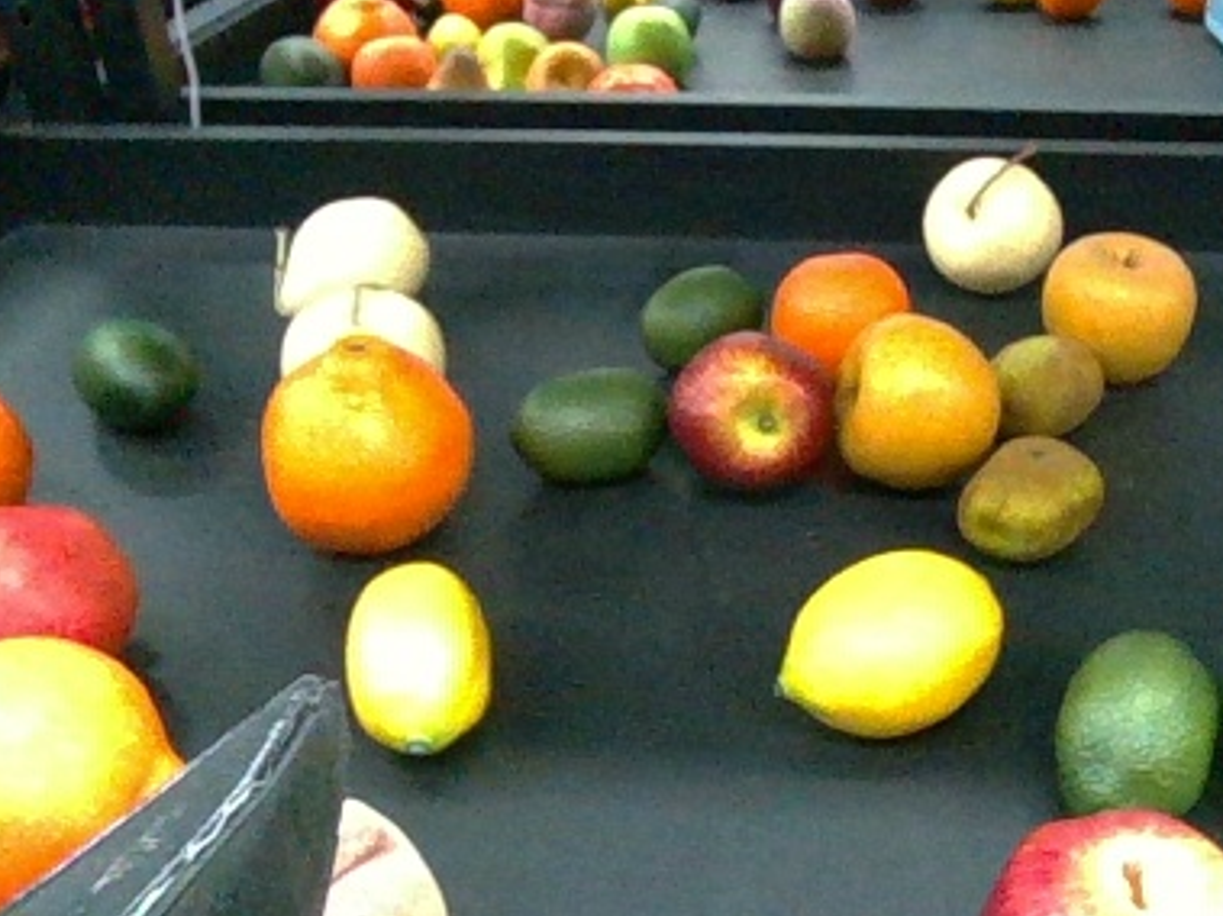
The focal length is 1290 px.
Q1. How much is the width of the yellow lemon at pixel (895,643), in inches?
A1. 2.9 inches

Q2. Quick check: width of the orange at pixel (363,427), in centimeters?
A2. 9.8 centimeters

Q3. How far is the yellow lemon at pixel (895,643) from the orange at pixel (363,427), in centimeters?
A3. 26.1 centimeters

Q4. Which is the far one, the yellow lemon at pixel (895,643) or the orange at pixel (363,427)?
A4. the orange

